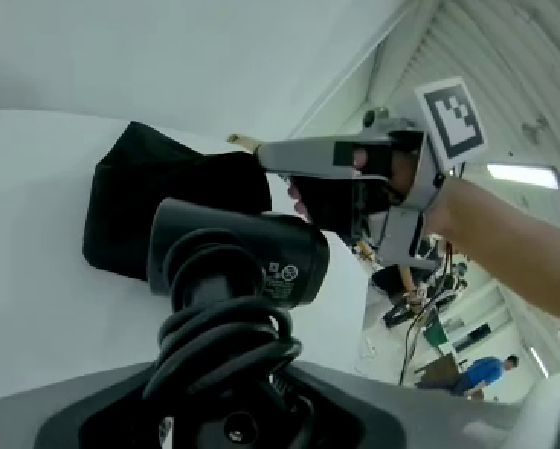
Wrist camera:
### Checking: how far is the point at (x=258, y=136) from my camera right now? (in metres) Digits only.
1.370

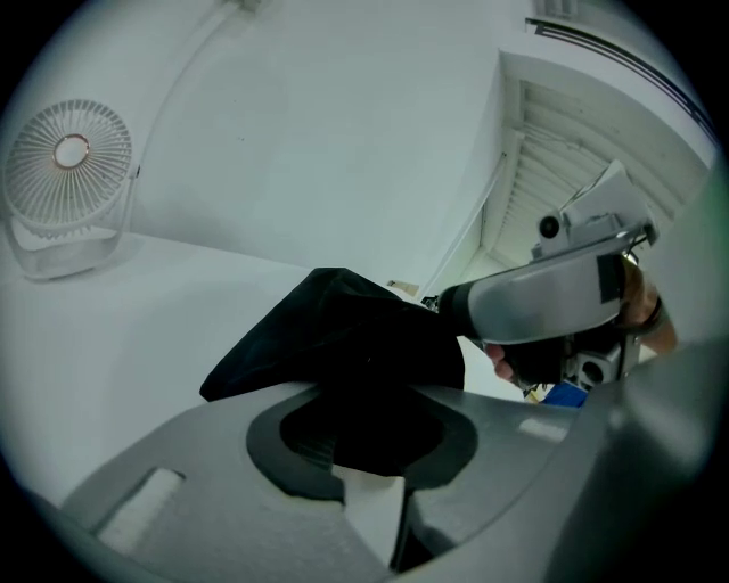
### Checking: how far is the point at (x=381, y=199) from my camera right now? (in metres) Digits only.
0.590

